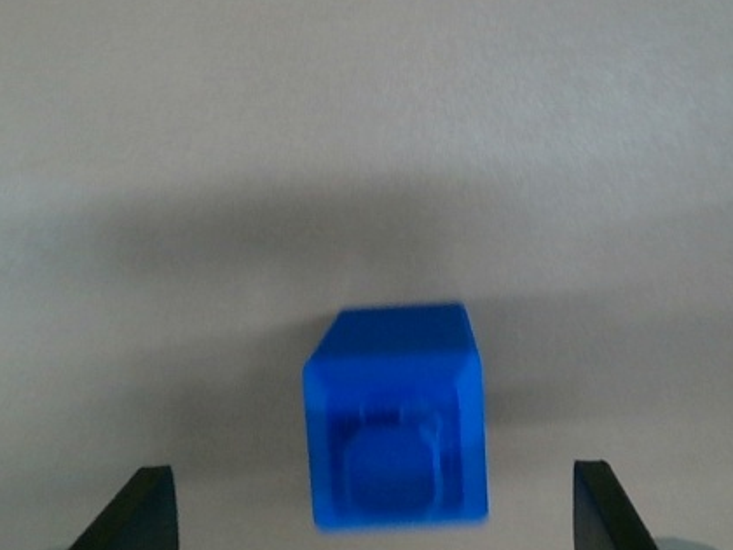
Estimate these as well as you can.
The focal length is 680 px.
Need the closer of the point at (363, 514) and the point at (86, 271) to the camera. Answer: point at (363, 514)
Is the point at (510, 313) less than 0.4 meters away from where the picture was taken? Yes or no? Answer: Yes
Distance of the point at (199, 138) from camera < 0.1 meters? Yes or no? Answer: No
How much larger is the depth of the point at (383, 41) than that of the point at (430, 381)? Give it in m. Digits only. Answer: 0.059
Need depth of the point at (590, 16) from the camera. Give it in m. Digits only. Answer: 0.222
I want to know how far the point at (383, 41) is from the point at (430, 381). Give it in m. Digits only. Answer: 0.124
